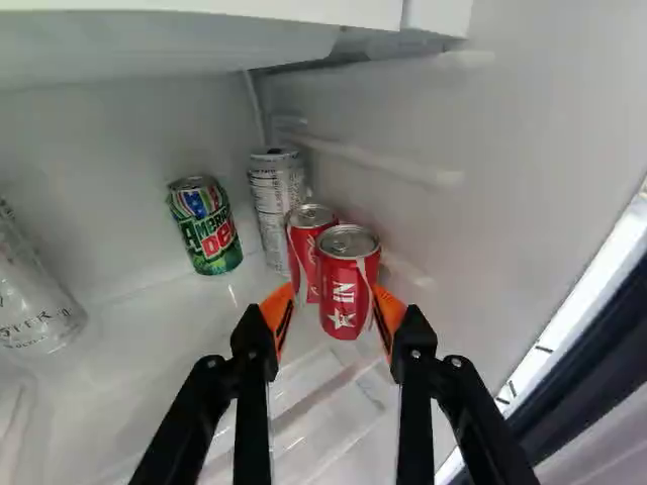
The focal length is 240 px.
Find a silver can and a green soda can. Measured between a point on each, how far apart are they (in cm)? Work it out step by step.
Silver can: at (271, 212), depth ≈ 27.1 cm
Green soda can: at (207, 230), depth ≈ 28.7 cm
Gap across the image ≈ 8.3 cm
Depth gap = 28.7 − 27.1 = 1.6 cm
Straight-line distance = √(gap across the image² + depth gap²) = √(8.3² + 1.6²) = 8.5 cm
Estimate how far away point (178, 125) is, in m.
0.276
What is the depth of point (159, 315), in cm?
34.1
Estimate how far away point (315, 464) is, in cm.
30.0
